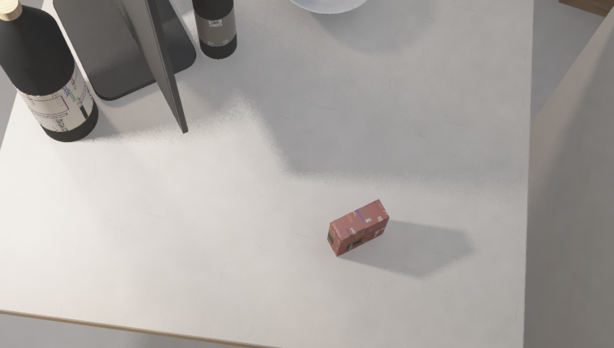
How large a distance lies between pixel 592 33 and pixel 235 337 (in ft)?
4.871

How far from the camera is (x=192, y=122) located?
4.039 ft

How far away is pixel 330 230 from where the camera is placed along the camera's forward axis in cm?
111.8

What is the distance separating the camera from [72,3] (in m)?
1.288

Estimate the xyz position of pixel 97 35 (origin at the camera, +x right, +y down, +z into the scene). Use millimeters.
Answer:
(-332, -219, 1269)

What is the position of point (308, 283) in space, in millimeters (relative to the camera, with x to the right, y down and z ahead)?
(3, 157, 1147)

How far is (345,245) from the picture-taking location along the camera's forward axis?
3.675 feet

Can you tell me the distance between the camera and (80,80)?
111.5 cm

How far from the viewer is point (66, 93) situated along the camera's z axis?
1.089 m

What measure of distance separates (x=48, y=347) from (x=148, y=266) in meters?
0.796

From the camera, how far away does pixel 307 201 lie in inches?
46.89

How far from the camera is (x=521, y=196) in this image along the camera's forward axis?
1206 mm

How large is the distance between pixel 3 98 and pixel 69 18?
848mm

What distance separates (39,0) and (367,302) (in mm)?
1431

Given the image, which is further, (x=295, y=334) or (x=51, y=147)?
(x=51, y=147)

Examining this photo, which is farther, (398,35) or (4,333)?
(4,333)

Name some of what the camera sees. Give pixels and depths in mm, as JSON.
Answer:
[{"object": "box", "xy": [358, 228], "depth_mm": 1094}]
